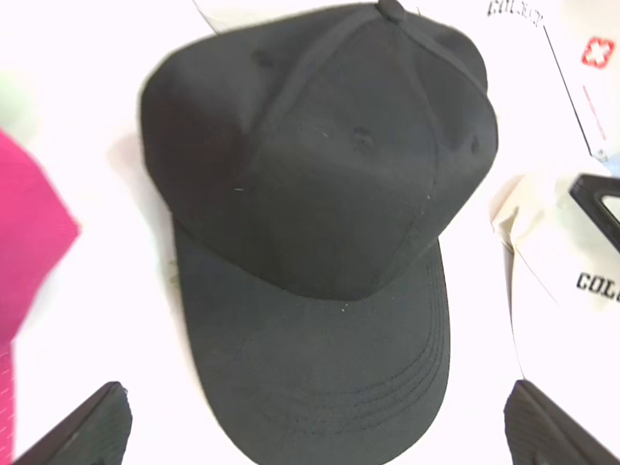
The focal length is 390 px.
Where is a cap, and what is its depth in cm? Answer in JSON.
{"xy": [320, 121], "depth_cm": 15.6}
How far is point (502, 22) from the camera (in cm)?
40.8
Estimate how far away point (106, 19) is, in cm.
23.1
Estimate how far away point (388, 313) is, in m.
0.24
